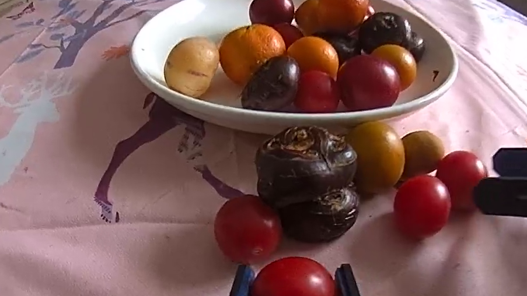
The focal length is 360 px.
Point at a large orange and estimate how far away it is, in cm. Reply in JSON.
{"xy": [247, 47], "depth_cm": 22.1}
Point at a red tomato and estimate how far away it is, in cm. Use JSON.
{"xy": [293, 294], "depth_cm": 10.4}
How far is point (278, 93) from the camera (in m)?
0.20
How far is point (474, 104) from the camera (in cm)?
26.1
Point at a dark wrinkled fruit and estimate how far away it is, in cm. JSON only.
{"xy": [270, 89], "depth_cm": 19.8}
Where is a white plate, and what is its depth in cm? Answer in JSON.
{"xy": [212, 13], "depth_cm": 31.8}
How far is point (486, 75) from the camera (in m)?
0.30
